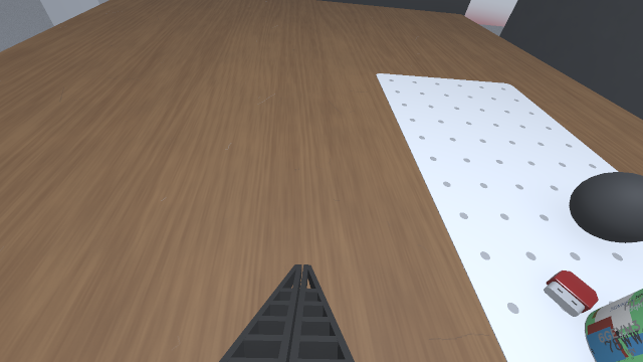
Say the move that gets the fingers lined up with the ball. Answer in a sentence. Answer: In the wrist camera view, aligning the jaws with the ball takes a move of 22.8 cm to the right and 2.6 cm up.
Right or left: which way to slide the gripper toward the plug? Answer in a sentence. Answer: Relative to the end effector, the plug falls on the right.
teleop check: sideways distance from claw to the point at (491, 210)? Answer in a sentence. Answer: Centering the tool tip on the point at (491, 210) calls for a sideways translation of 16.4 cm to the right.
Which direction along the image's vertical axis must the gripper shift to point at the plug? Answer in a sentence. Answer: To aim directly at the plug, the end effector must shift, in its own camera frame, down.
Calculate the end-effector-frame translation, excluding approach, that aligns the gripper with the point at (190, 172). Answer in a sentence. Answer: Centering the claw on the point at (190, 172) means moving it 10.5 cm to the left and 4.3 cm up.
